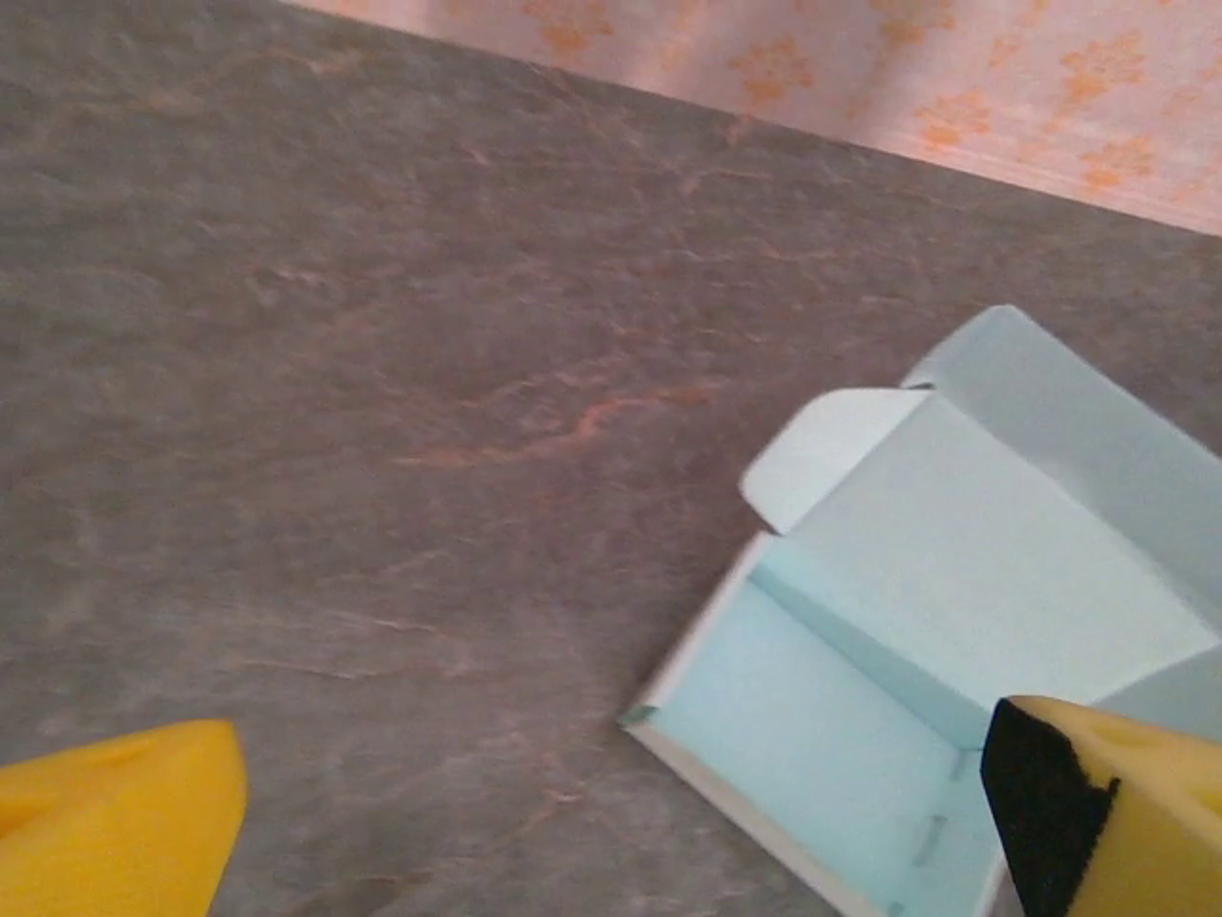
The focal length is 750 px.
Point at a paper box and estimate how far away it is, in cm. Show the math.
Location: (999, 530)
Endpoints: (774, 851), (1148, 410)
Apparent size = sqrt((1148 - 774)**2 + (851 - 410)**2) = 578 px
Physical size ~ 22.7 cm
Depth = focal length * physical size / apparent size = 750 * 22.7 / 578 = 29.5 cm
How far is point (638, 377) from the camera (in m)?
0.42
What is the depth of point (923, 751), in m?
0.36
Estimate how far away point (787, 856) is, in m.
0.32
